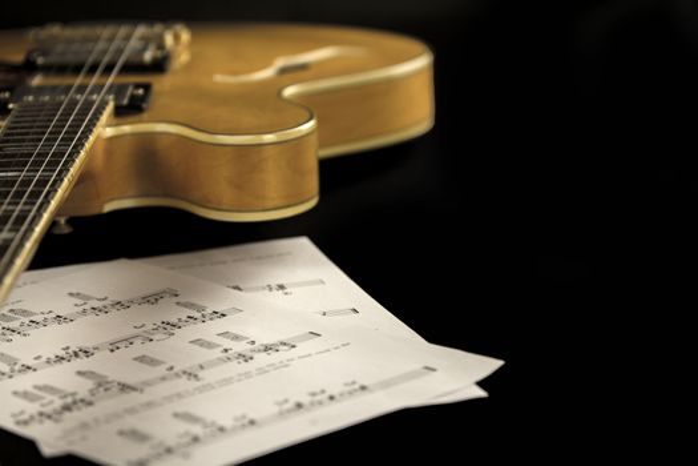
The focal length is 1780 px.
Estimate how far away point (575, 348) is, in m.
0.90
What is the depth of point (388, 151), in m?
1.25
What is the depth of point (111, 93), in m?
1.07
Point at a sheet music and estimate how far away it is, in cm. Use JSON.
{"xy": [282, 285], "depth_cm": 98.4}
